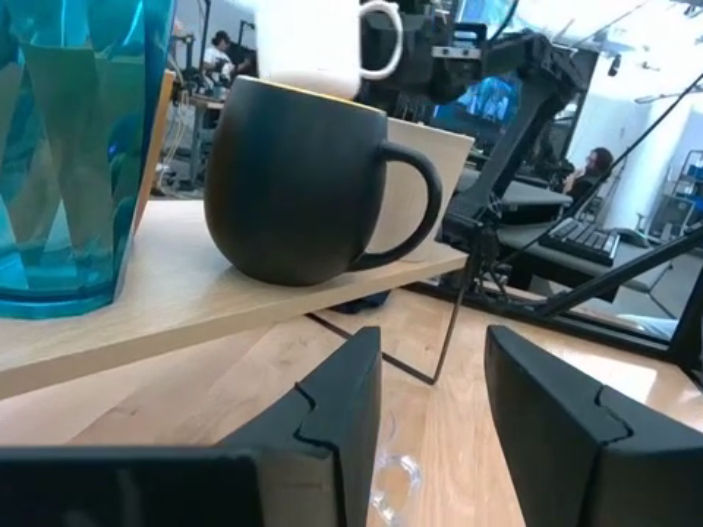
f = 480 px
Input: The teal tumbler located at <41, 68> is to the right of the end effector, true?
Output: no
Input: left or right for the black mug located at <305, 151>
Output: left
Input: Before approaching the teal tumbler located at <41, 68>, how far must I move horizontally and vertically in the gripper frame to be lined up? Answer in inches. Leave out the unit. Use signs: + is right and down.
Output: (-5.2, -2.6)
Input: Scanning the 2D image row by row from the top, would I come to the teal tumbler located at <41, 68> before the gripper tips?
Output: yes
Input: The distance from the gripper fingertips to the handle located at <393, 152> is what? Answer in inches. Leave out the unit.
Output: 6.9
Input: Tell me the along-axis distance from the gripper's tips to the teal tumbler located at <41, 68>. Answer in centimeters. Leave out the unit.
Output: 8.0
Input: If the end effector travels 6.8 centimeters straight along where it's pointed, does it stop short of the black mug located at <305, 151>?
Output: yes
